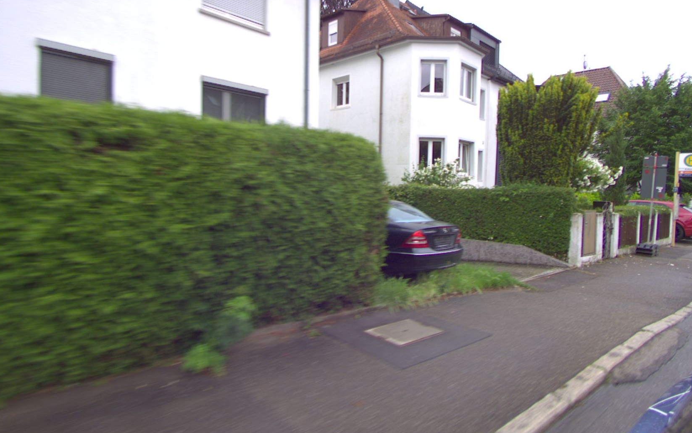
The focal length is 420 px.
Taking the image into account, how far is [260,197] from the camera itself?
3630 millimetres

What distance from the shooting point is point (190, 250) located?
10.7ft

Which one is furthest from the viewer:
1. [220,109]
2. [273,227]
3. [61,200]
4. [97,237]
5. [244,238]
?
[220,109]

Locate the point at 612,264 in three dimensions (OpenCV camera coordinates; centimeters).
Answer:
(655, 112, 1062)

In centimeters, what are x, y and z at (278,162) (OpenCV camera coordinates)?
(-64, -49, 388)

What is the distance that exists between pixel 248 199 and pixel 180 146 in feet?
2.38

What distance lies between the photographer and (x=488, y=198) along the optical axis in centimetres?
1148

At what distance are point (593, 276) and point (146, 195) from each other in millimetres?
8979

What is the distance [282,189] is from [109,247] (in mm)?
1517

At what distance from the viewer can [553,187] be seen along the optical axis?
10.5 m

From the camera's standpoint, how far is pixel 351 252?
4.87 meters

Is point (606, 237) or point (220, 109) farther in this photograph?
point (606, 237)

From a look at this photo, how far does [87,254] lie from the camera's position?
274 centimetres

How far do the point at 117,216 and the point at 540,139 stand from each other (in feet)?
34.0

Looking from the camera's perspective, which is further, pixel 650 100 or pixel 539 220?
pixel 650 100

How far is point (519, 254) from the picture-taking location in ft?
35.6

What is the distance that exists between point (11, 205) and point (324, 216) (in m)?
2.64

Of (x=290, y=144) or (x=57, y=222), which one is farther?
(x=290, y=144)

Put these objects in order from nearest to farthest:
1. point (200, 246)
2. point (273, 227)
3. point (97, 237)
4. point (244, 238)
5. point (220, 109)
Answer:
1. point (97, 237)
2. point (200, 246)
3. point (244, 238)
4. point (273, 227)
5. point (220, 109)

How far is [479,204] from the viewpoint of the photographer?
11688 mm

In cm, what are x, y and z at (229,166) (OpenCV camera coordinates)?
(-98, -40, 345)

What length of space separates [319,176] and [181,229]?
1.55 metres

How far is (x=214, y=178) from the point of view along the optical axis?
10.9 ft
